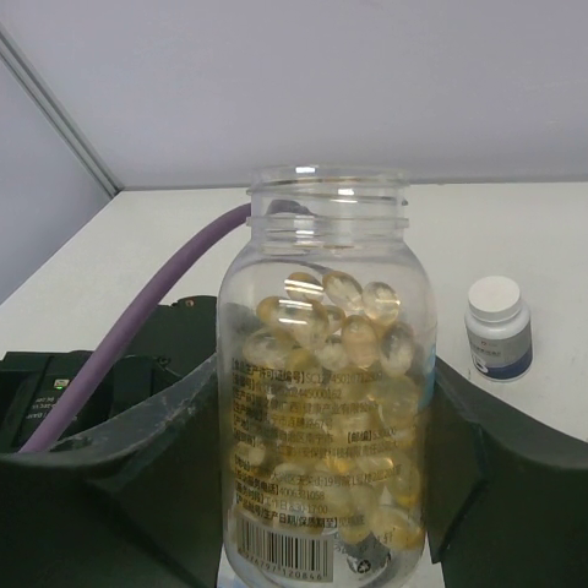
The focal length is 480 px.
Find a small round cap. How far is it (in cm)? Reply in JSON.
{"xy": [494, 294], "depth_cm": 36.3}
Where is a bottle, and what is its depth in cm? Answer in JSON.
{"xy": [327, 305], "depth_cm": 9.0}
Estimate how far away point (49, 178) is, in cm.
94.2
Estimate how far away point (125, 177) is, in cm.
100.7
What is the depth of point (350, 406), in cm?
8.8
